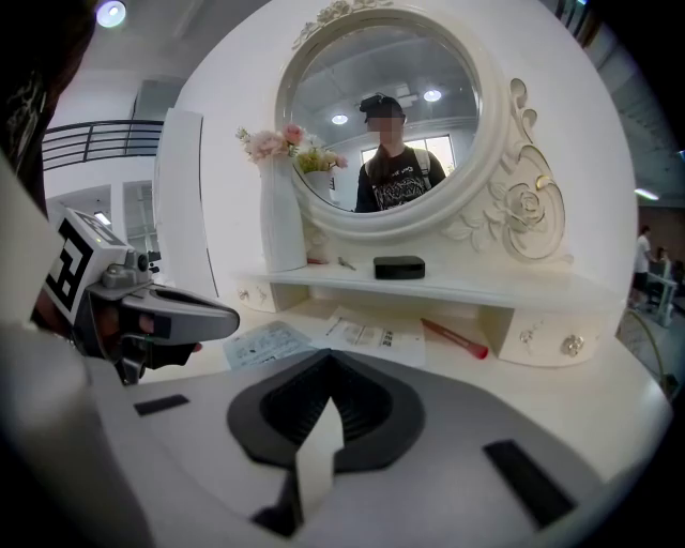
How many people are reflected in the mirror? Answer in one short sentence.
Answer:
One person is reflected in the mirror.
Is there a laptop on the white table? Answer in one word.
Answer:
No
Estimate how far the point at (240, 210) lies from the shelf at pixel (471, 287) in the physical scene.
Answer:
about 66.4 cm
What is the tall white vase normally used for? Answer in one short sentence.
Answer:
It is used for holding flowers.
